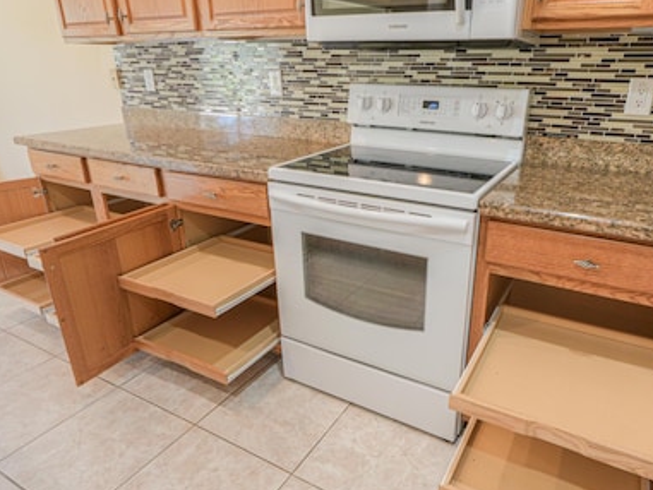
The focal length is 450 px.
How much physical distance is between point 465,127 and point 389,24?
1.51 ft

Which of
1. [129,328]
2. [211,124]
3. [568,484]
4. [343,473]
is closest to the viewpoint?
[568,484]

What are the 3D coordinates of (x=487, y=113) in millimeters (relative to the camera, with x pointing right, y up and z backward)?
(593, 479, -1562)

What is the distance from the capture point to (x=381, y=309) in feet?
4.86

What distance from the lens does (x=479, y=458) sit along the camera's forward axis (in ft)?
4.05

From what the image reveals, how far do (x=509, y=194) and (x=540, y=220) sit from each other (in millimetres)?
143

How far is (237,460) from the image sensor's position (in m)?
1.54

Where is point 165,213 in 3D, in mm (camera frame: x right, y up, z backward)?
(-630, 130, -1879)

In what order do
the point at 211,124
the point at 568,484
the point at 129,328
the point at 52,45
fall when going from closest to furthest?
the point at 568,484 < the point at 129,328 < the point at 211,124 < the point at 52,45

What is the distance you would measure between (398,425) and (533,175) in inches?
39.3

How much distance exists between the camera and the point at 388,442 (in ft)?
5.08

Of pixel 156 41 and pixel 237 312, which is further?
pixel 156 41

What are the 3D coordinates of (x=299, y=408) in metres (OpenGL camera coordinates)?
(-0.09, -0.62, -1.73)

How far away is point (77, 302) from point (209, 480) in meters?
0.75

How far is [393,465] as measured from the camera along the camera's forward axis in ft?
4.80

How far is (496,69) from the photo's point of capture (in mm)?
1564

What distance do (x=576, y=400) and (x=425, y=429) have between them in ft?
1.99

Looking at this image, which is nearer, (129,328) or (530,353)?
(530,353)

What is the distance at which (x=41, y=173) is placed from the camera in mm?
2416

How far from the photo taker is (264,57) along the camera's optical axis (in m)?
2.14

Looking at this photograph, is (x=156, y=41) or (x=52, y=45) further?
(x=52, y=45)

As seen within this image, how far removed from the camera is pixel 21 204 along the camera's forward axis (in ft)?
7.80

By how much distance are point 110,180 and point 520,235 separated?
174cm
